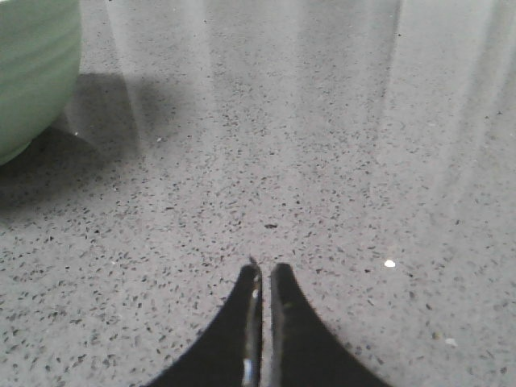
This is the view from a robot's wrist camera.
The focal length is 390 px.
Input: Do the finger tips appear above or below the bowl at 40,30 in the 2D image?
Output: Below.
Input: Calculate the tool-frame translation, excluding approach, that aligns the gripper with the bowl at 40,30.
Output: Left by 10.4 centimeters, up by 7.3 centimeters.
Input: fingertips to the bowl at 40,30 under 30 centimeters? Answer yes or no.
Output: Yes.
